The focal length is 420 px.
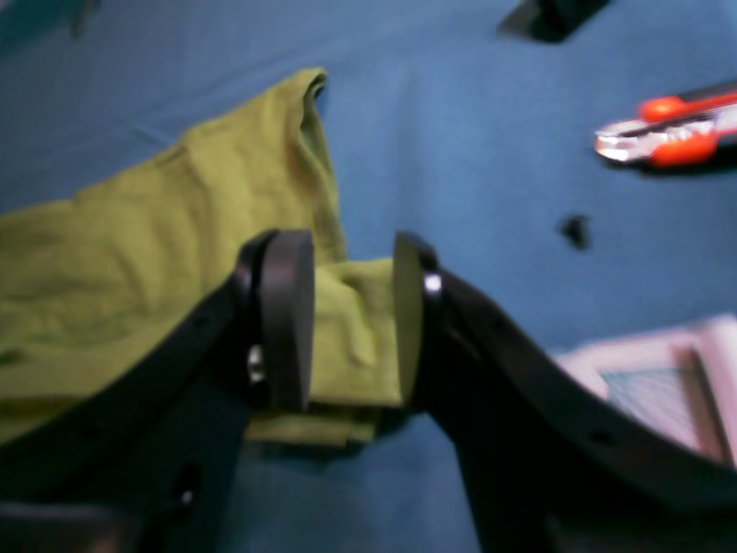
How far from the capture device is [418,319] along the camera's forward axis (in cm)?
8.7

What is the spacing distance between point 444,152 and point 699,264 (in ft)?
0.424

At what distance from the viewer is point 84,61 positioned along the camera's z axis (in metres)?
0.385

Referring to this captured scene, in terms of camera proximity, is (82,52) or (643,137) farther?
(82,52)

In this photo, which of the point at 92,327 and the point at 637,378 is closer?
the point at 637,378

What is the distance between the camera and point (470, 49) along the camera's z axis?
24.7cm

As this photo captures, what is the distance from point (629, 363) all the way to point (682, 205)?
0.249 ft

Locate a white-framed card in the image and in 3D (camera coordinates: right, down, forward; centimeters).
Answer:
(679, 392), at (12.5, 4.7, 17.5)

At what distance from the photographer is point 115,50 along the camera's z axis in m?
0.372

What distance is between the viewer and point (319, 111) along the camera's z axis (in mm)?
273

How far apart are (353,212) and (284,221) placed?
45 millimetres

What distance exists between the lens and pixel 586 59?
22.3 cm

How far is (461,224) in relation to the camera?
0.735ft

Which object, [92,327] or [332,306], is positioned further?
[92,327]

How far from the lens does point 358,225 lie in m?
0.244

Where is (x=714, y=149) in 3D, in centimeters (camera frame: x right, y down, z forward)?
(14.7, -5.4, 18.5)

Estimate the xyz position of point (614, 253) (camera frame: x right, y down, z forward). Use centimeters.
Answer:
(11.2, -1.1, 19.8)

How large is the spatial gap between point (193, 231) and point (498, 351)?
0.844ft
